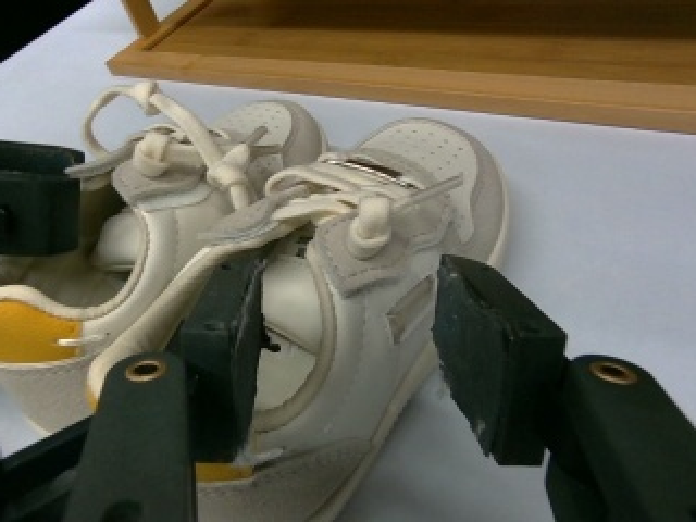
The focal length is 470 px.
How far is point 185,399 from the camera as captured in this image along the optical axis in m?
0.061

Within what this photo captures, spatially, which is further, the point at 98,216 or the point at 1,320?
the point at 98,216

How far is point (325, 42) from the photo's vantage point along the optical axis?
30.2 cm

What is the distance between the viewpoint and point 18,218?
0.106 meters

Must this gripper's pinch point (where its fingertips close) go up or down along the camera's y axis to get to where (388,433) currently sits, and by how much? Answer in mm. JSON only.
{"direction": "down", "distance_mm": 46}

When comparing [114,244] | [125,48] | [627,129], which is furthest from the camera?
[125,48]

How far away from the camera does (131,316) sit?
0.348 ft

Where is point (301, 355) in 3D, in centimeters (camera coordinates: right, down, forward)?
(-1.0, 2.0, 10.1)

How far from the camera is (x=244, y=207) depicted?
0.120 meters

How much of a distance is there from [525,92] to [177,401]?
0.220m

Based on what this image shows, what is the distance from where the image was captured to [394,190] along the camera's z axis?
12.1cm

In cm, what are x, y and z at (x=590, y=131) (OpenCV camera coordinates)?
(10.5, -5.7, 21.5)

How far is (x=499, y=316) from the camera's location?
0.248 feet

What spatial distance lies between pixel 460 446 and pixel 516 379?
7.7 centimetres

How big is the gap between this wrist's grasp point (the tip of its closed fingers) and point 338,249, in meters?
0.010

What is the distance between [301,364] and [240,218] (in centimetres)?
3.7

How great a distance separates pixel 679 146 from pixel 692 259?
60 millimetres

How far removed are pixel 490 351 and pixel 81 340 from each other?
0.102 metres

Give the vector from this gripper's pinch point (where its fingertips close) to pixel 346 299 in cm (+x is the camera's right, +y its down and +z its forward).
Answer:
(0.0, 0.3, 0.1)

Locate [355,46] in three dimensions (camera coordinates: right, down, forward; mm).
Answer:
(4, -132, 291)

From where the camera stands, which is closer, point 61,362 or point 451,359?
point 451,359

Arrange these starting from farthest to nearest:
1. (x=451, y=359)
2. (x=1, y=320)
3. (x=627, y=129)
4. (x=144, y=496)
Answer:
1. (x=627, y=129)
2. (x=1, y=320)
3. (x=451, y=359)
4. (x=144, y=496)

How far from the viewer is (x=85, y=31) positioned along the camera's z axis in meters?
0.412

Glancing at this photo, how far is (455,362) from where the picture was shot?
0.090 meters

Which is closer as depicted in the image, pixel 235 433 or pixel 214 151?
pixel 235 433

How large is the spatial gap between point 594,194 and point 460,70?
4.10 inches

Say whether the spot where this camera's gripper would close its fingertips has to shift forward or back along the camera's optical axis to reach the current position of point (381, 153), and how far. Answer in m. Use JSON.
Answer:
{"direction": "forward", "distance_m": 0.053}
